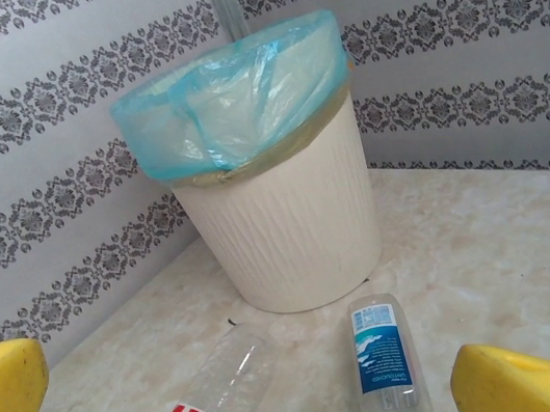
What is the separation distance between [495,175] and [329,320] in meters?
0.330

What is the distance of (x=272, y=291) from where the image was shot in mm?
496

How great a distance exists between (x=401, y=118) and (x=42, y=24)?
60.0 cm

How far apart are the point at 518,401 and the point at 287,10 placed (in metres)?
0.775

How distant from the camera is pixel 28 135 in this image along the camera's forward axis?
1.876ft

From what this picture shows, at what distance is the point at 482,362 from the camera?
86 millimetres

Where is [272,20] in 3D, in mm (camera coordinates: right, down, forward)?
(-5, -350, 776)

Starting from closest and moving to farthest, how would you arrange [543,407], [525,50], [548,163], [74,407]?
1. [543,407]
2. [74,407]
3. [525,50]
4. [548,163]

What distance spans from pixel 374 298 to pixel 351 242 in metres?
0.079

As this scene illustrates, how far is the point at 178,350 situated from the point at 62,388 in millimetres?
185

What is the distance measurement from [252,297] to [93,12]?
50.9 centimetres

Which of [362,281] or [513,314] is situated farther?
[362,281]

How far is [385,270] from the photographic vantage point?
52.3 cm

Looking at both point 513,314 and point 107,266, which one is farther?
point 107,266

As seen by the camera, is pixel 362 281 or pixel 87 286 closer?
pixel 362 281

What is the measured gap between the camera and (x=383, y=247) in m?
0.562

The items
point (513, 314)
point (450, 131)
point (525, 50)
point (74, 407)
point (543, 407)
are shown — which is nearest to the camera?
point (543, 407)

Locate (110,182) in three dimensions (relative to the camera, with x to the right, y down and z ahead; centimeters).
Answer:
(-27.5, -4.0, 66.7)

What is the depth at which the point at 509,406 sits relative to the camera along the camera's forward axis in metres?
0.078

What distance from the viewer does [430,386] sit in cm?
37.6

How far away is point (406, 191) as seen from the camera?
65.5cm

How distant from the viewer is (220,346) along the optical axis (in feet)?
1.670

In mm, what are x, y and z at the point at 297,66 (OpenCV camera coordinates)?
(20, -125, 372)
